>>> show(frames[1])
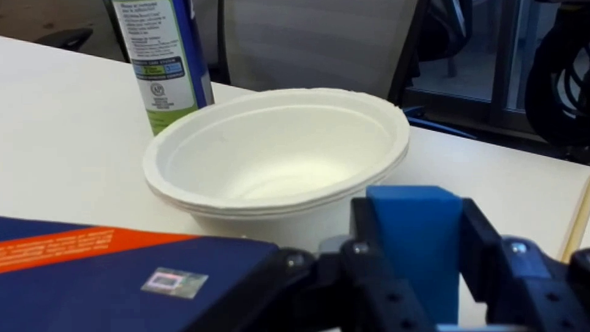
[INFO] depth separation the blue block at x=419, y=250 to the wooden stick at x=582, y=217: 4.1 inches
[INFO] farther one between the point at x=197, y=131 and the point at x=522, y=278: the point at x=197, y=131
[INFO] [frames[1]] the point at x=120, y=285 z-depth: 7.6 inches
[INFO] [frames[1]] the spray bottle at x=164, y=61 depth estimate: 12.4 inches
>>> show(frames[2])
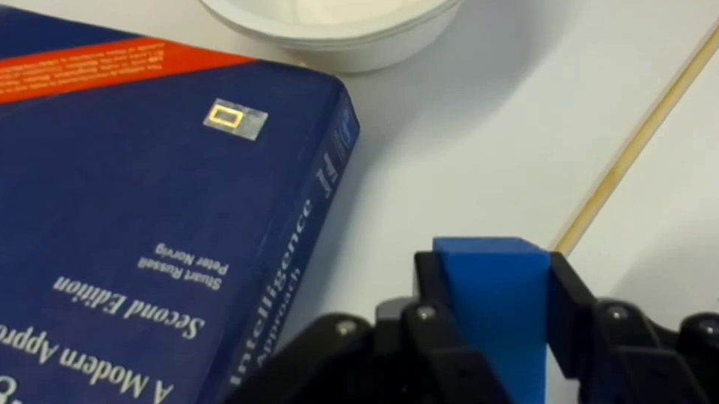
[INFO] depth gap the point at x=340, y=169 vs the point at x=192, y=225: 1.8 inches
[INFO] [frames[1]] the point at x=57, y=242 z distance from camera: 8.8 inches
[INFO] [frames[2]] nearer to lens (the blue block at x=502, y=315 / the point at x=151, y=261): the blue block at x=502, y=315
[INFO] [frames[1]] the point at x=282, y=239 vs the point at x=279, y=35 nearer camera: the point at x=282, y=239
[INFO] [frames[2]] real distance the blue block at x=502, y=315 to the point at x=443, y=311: 1.7 inches
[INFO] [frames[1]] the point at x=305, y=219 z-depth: 8.6 inches
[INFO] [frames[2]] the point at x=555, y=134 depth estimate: 10.2 inches
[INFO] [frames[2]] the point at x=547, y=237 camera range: 9.4 inches
